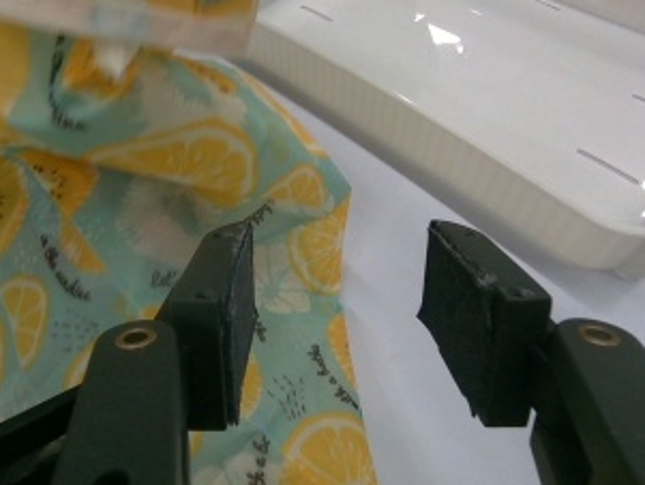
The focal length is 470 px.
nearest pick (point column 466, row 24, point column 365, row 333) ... Point column 365, row 333.
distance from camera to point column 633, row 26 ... 32 centimetres.
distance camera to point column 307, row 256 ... 22 centimetres.
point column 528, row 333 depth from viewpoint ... 8 centimetres.
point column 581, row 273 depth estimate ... 22 centimetres.
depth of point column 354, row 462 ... 17 centimetres.
